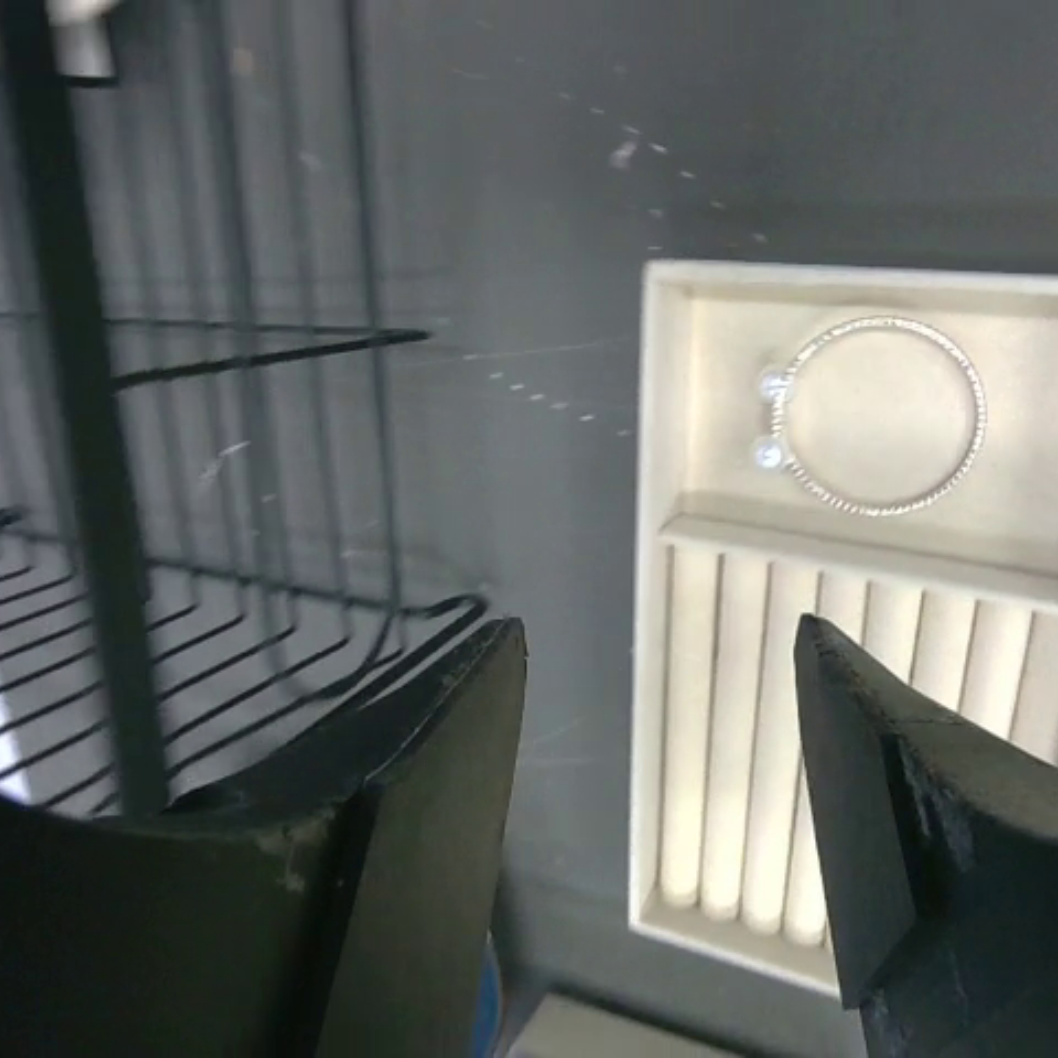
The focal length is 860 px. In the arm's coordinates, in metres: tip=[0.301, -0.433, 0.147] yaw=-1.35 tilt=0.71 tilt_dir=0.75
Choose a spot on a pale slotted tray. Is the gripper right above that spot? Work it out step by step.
Pale slotted tray: at (679, 662)
Going straight down, the gripper lands at: (827, 491)
Error right in the image ≈ -0.044 m
Error up in the image ≈ -0.060 m
Image right, in the arm's axes = (cos(yaw), sin(yaw)) = (cos(-1.35), sin(-1.35)) = (0.219, -0.976)
Image up, in the arm's axes = (-sin(yaw), cos(yaw)) = (0.976, 0.219)
Move = error right × image right + error up × image up = -0.044 × (0.219, -0.976) + (-0.060) × (0.976, 0.219) = (-0.068, 0.030) m
New position = tip + move = (0.301, -0.433) + (-0.068, 0.030) = (0.233, -0.403) m
Distance to move = √((-0.068)² + 0.030²) = 0.074 m
Lined up (within 0.02 m)? 0.074 ≥ 0.02, so no
